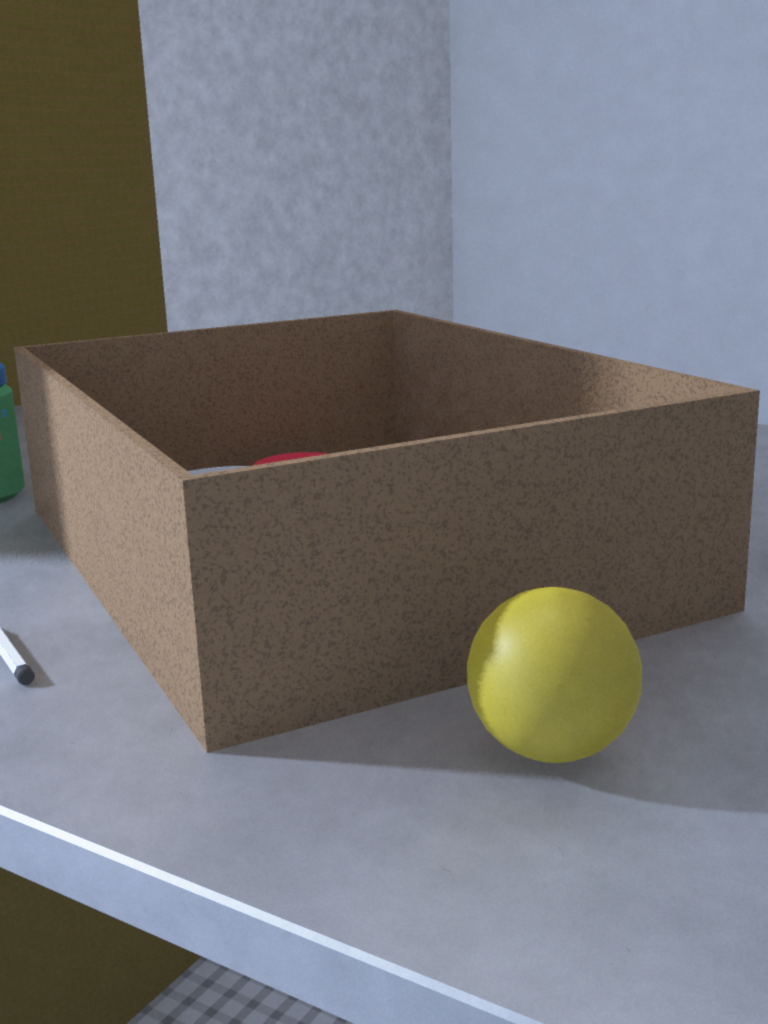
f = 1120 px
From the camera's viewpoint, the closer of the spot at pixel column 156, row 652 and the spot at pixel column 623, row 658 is the spot at pixel column 623, row 658.
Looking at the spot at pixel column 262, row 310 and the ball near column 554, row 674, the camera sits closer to the ball near column 554, row 674.
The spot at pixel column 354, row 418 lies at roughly 0.906 metres from the camera.
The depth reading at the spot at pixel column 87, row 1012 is 1.401 metres.
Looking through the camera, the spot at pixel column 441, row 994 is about 0.335 metres away.
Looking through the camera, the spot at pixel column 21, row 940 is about 1.289 metres away.
